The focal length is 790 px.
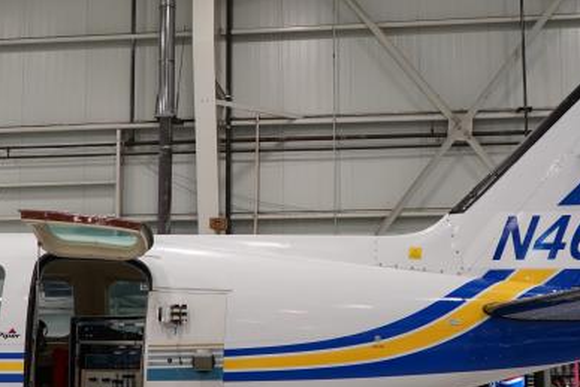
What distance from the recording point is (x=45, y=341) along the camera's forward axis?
7.27 m

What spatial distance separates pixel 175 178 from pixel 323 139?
3105 millimetres

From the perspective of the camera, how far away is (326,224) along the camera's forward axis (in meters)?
15.6

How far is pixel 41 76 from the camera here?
55.2 feet

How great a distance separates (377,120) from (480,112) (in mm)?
2014

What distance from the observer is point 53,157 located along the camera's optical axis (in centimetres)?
1643

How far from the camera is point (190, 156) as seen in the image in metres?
16.0

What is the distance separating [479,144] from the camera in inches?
610

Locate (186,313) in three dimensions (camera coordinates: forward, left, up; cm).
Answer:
(645, 86, -99)

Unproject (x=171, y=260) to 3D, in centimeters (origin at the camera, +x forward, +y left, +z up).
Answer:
(669, 101, -58)

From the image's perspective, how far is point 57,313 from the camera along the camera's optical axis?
25.5 feet

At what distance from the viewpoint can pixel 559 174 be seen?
22.4 feet

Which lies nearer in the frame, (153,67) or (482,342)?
(482,342)

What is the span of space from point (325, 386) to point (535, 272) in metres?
2.08

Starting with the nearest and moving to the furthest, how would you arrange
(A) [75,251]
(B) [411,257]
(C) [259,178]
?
1. (A) [75,251]
2. (B) [411,257]
3. (C) [259,178]

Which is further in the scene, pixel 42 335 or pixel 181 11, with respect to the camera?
pixel 181 11

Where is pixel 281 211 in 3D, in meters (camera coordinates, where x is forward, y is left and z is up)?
(15.71, 0.17, -0.37)

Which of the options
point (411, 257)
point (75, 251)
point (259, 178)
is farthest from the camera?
point (259, 178)

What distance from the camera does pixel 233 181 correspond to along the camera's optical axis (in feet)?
52.6

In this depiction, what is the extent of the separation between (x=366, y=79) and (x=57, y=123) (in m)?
6.47

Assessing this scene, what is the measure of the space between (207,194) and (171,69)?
107 inches

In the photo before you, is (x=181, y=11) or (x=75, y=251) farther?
(x=181, y=11)

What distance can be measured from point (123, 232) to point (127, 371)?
77.7 inches
